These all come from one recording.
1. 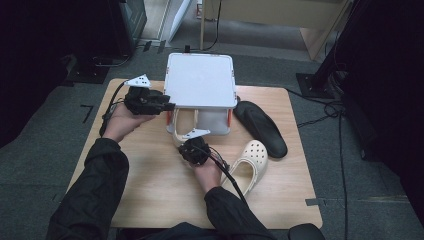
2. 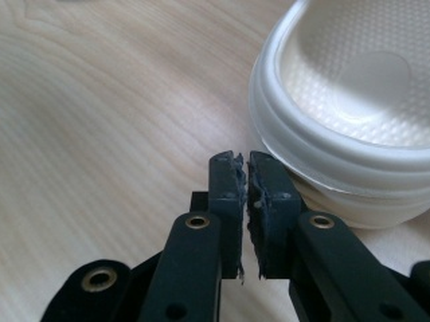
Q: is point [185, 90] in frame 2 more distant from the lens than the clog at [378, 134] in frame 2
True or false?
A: True
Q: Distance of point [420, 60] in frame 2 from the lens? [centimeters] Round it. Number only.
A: 9
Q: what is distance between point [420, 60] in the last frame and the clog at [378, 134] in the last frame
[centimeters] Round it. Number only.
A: 3
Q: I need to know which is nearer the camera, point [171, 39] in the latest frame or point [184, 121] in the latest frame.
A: point [184, 121] in the latest frame
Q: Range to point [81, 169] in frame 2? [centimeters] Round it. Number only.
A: 16
